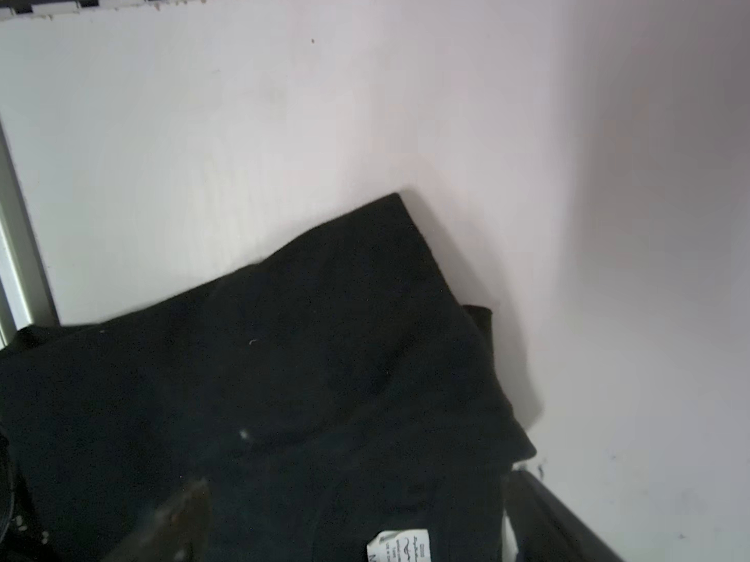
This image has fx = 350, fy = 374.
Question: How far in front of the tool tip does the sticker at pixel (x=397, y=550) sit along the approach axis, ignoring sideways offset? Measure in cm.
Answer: 3.6 cm

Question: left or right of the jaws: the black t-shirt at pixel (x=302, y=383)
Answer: Left

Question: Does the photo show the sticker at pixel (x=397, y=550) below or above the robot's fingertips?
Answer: Below

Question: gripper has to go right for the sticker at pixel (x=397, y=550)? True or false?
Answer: True

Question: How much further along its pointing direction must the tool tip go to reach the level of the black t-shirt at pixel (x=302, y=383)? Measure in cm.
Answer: 5.3 cm

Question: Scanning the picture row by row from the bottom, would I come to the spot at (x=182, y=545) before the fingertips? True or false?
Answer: True

